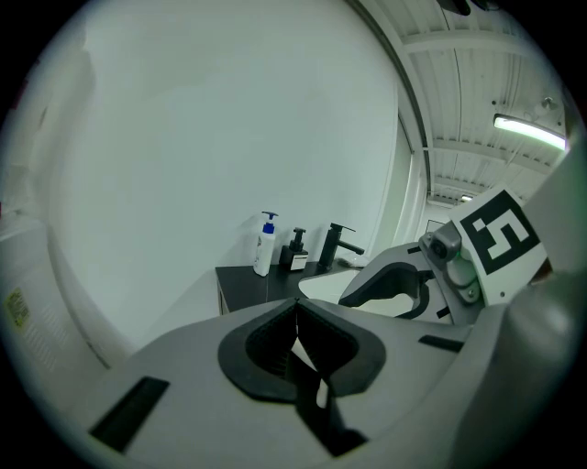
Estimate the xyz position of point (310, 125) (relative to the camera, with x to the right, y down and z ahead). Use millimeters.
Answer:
(54, -364, 400)

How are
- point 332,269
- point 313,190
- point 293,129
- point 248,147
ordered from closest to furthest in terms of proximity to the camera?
point 248,147 < point 293,129 < point 313,190 < point 332,269

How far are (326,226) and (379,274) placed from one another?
45.7 centimetres

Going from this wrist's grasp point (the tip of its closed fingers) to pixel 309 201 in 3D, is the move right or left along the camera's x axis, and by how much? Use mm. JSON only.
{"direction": "right", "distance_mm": 46}

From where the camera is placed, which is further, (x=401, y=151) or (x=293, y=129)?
(x=401, y=151)

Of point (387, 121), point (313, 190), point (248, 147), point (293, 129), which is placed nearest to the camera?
point (248, 147)

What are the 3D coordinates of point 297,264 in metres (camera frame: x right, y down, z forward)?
(0.010, 0.101, 0.436)

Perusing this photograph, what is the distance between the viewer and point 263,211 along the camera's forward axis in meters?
0.394

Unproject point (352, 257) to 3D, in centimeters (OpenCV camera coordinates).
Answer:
(30.2, 13.1, 68.2)

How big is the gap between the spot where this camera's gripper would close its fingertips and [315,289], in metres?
0.318

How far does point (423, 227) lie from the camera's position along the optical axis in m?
3.053

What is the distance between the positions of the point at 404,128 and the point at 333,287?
277.7 cm

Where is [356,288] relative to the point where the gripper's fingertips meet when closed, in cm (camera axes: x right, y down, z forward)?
(6.2, 0.9, 3.2)

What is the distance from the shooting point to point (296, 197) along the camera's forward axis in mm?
450

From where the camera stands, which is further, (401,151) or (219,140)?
(401,151)

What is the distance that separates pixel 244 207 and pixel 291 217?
0.529 feet

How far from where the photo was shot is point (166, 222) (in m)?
0.250

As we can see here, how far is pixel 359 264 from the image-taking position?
0.653m

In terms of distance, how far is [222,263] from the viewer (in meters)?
0.357

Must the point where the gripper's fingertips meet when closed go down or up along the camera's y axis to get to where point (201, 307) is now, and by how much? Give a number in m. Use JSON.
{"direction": "down", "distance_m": 0.173}

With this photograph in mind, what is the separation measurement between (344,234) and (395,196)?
188.2 centimetres

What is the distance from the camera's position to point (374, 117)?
614 mm

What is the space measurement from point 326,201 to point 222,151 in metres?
0.400

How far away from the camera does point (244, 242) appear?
0.382 metres

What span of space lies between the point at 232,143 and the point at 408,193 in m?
3.136

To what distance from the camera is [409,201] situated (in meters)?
2.351

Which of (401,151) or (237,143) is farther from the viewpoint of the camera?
(401,151)
